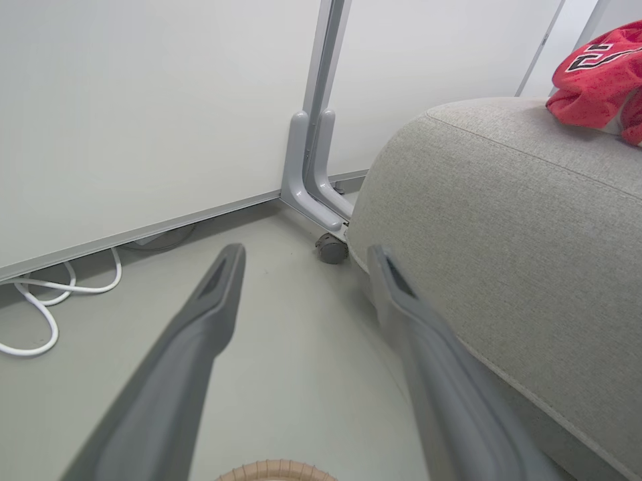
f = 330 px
depth of the red jersey located at (638, 74)
Round it.
Answer: ~0.27 m.
Taking the grey fabric sofa located at (558, 267) as the reference, how far behind it is the grey floor located at (90, 387) in depth? Round it.
Answer: ~0.09 m.
What is the distance between the camera and point (310, 33)? Round it.
Answer: ~0.52 m.
